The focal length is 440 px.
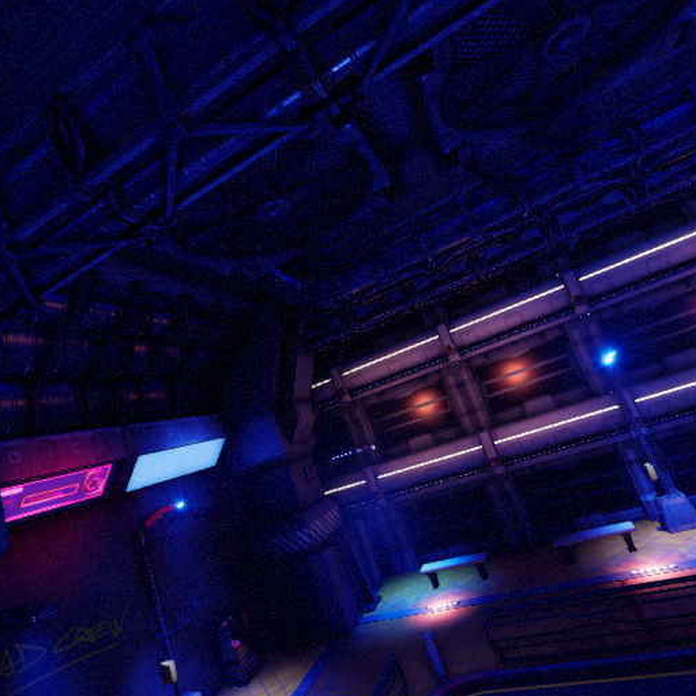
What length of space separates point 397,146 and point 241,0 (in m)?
7.82

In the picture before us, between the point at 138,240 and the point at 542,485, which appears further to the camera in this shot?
the point at 542,485

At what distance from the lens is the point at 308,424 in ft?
59.4

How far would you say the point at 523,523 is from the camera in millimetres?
17336

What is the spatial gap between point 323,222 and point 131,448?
874 cm

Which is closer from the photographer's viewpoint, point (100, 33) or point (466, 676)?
point (100, 33)

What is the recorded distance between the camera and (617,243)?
16.9 meters

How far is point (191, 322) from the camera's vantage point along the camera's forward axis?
48.2 ft

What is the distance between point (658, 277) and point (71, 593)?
68.3 feet

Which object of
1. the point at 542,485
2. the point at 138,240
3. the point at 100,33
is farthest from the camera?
the point at 542,485

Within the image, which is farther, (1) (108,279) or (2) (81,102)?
(1) (108,279)

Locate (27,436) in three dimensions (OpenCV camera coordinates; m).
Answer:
(-8.17, 2.26, 10.71)

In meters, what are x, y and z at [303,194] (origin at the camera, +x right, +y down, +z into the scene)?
(-1.02, -3.40, 9.69)

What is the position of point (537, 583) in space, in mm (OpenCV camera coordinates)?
(6013, 7539, 14047)

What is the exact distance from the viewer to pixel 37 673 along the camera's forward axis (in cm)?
952

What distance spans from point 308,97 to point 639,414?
16096 millimetres

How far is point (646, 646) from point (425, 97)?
12171mm

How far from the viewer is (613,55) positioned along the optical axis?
30.3 ft

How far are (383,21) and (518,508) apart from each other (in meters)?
17.7

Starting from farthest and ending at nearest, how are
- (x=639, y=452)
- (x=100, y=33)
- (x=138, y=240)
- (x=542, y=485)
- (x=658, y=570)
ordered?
(x=542, y=485) > (x=639, y=452) > (x=658, y=570) > (x=100, y=33) > (x=138, y=240)

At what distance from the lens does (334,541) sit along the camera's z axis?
16851 millimetres

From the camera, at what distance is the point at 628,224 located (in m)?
17.2

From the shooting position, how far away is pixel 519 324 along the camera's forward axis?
17.4 m
